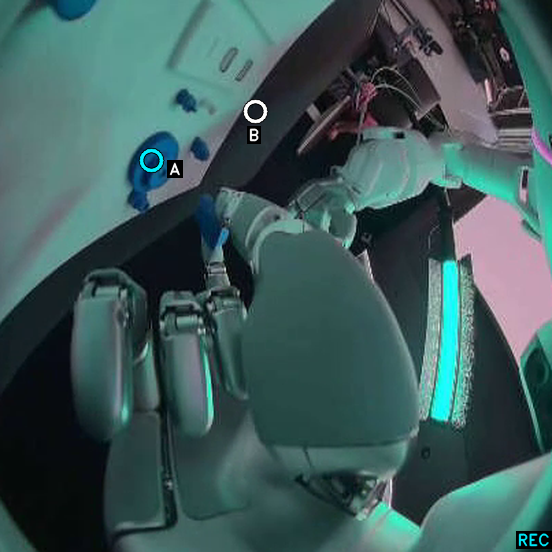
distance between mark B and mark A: 22.0 cm
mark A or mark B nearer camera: Mark A
